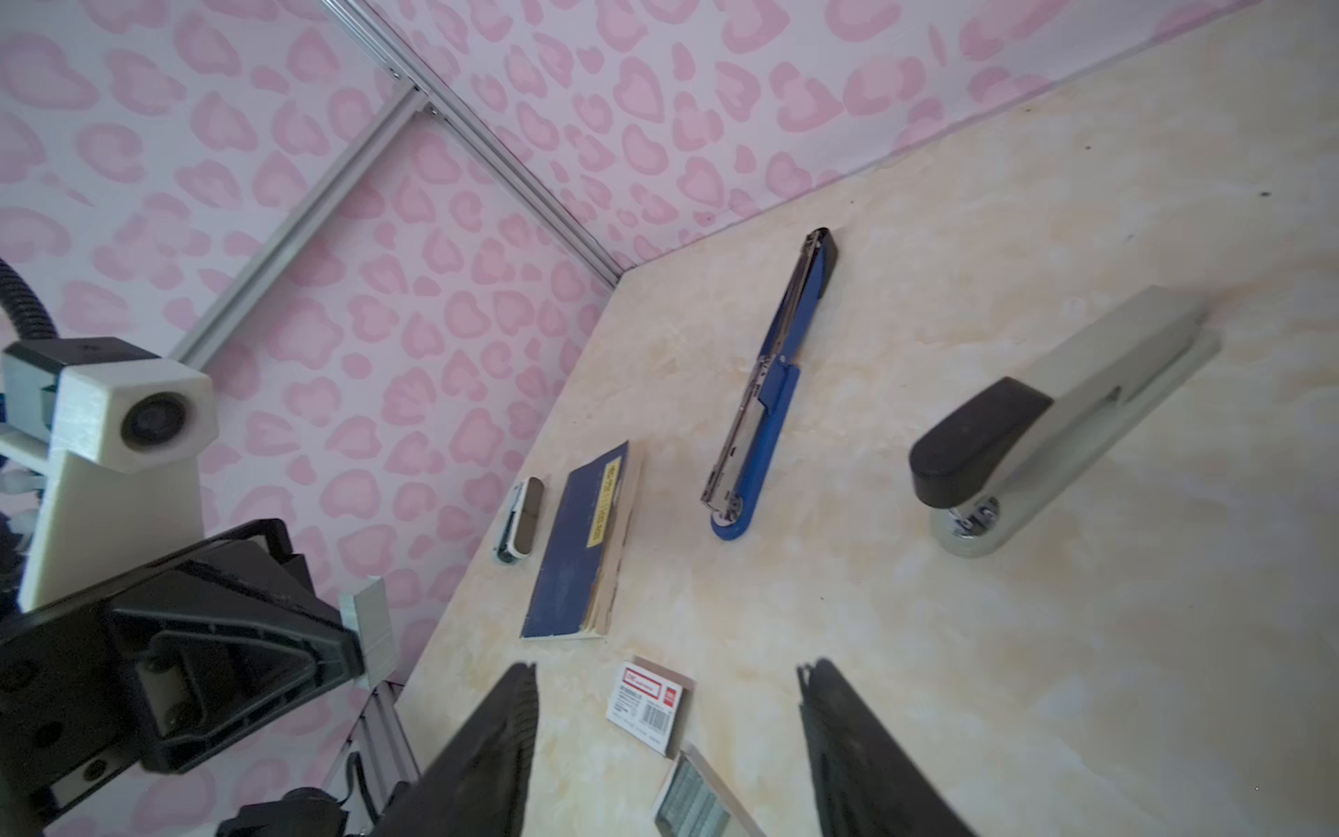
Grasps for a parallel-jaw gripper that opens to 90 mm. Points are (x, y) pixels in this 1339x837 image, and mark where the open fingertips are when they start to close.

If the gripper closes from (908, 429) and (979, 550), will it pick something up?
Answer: No

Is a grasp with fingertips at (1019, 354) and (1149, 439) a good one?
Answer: Yes

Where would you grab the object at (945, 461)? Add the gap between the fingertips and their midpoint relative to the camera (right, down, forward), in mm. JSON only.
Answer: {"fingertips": [[1050, 336], [1088, 478]], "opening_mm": 81, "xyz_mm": [198, -9, 230]}

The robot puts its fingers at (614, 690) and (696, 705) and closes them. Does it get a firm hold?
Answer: Yes

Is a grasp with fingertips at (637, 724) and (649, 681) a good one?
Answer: No

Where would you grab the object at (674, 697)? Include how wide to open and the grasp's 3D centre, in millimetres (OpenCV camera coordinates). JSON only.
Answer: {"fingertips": [[635, 755], [665, 659]], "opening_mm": 61, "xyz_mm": [-11, 195, 340]}

